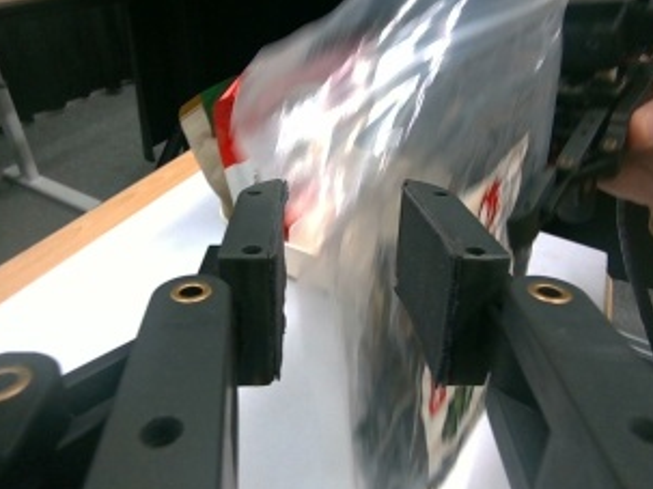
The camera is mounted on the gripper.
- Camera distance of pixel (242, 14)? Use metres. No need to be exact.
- about 1.28 metres
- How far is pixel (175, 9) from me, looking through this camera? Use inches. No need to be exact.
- about 52 inches
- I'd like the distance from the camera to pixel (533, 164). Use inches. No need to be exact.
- about 9 inches
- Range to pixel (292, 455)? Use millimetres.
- about 334 millimetres
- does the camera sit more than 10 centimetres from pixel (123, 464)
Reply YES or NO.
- NO
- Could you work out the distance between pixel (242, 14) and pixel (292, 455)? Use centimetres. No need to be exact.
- about 125 centimetres
